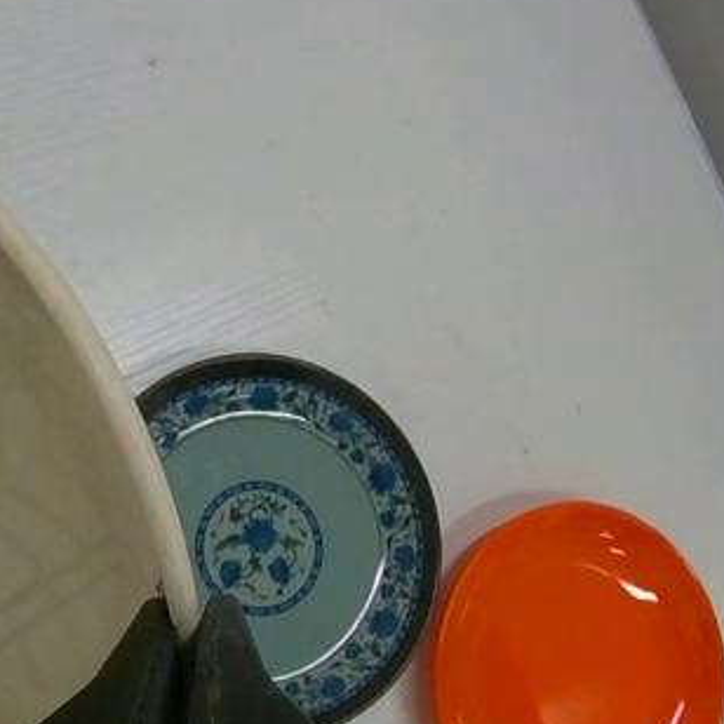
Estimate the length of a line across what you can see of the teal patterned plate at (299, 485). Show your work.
Actual size ≈ 14.5 cm
Edge pixels: (255, 355), (369, 702)
Size in the image = √((369 - 255)² + (702 - 355)²) = 365 px
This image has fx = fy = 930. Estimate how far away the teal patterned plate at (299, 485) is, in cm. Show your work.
Distance from the camera = focal length · actual size / size in the image = 930 · 14.5 / 365 = 36.9 cm
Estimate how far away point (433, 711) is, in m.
0.38
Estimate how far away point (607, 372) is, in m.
0.44
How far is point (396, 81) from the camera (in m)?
0.42
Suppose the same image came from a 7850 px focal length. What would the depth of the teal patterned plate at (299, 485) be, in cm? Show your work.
Distance from the camera = focal length · actual size / size in the image = 7850 · 14.5 / 365 = 311.8 cm
